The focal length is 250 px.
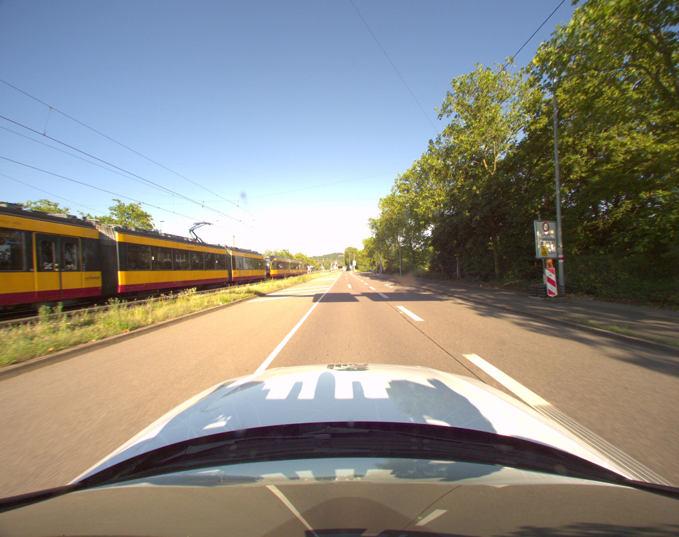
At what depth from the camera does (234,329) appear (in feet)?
21.0

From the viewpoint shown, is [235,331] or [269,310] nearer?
[235,331]

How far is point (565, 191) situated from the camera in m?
13.9

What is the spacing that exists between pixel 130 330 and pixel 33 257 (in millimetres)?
7896

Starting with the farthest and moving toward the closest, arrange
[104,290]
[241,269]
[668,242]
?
[241,269] > [104,290] > [668,242]

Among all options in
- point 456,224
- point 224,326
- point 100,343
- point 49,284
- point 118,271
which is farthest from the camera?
point 456,224

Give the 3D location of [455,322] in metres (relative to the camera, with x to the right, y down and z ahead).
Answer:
(3.07, 1.52, 7.03)

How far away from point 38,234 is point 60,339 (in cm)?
793

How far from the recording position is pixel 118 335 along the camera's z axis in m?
5.38

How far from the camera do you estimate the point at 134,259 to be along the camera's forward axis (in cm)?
1290

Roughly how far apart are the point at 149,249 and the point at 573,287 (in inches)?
845

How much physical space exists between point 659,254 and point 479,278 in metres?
10.7

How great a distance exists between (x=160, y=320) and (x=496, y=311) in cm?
1048

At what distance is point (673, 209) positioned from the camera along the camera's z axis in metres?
9.17

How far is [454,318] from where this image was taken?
25.0ft

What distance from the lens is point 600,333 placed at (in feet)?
18.7

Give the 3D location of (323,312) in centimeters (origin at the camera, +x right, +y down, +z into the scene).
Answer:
(-73, 156, 894)

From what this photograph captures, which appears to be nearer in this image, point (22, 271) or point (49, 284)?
point (22, 271)

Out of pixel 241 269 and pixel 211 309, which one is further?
pixel 241 269

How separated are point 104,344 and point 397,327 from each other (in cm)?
626

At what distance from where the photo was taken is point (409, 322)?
704 centimetres

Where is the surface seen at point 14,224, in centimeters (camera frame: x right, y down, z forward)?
(-1073, -135, 827)

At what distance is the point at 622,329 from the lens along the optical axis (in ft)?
17.7
